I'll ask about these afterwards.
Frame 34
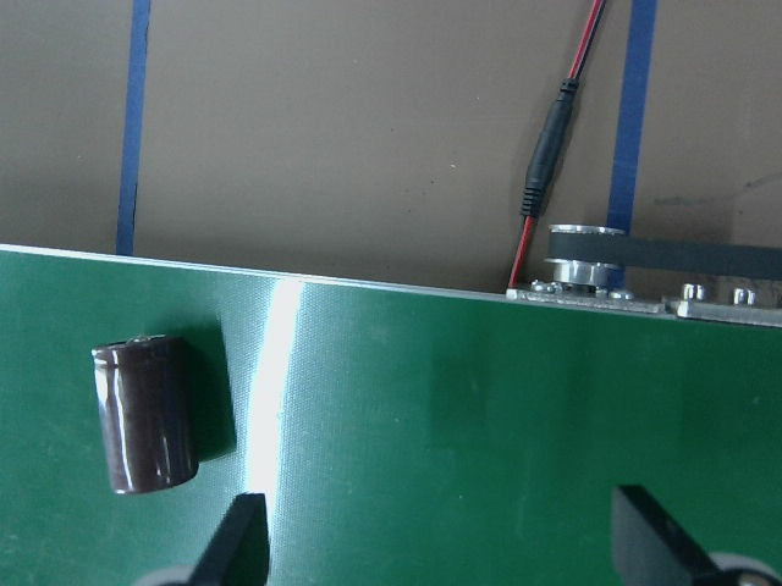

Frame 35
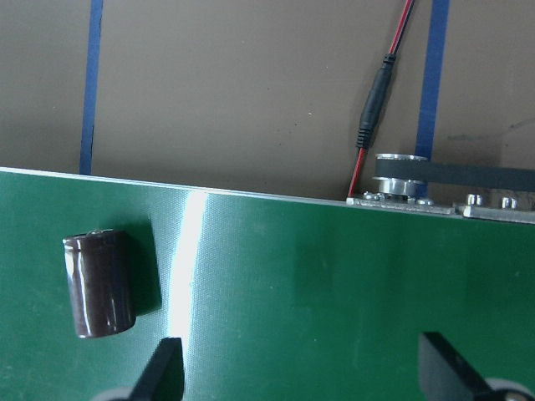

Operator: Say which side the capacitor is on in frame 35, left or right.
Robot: Left.
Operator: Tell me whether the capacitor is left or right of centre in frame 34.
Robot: Left.
